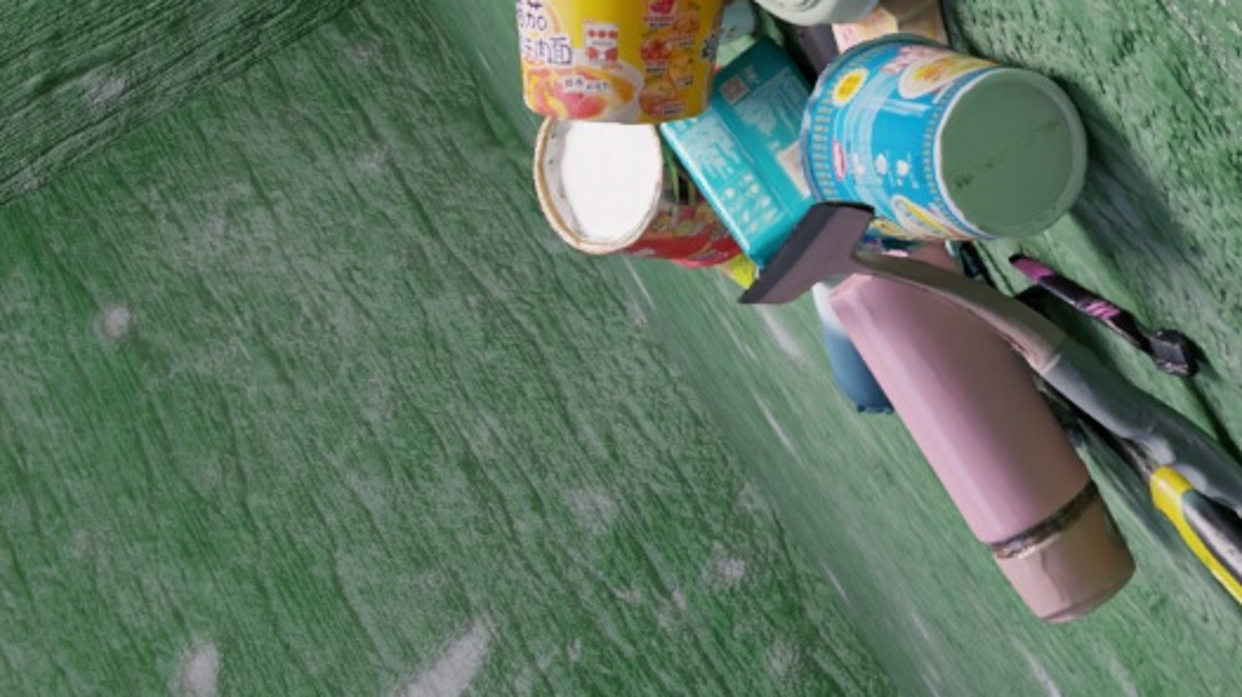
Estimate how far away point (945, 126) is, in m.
0.87
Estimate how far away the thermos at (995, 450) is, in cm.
108.1
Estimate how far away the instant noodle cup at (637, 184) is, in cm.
140.4
